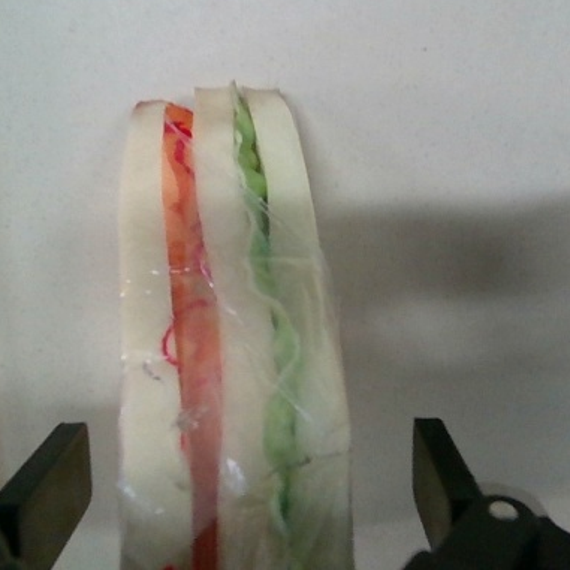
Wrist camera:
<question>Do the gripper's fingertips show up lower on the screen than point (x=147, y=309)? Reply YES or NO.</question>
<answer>YES</answer>
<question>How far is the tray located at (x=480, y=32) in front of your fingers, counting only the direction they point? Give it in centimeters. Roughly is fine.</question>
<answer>3</answer>
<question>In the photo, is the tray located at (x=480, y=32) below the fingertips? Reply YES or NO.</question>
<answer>NO</answer>
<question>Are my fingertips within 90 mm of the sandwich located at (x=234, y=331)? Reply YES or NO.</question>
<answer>YES</answer>
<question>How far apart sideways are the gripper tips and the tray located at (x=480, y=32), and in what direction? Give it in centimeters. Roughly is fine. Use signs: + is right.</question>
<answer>7</answer>
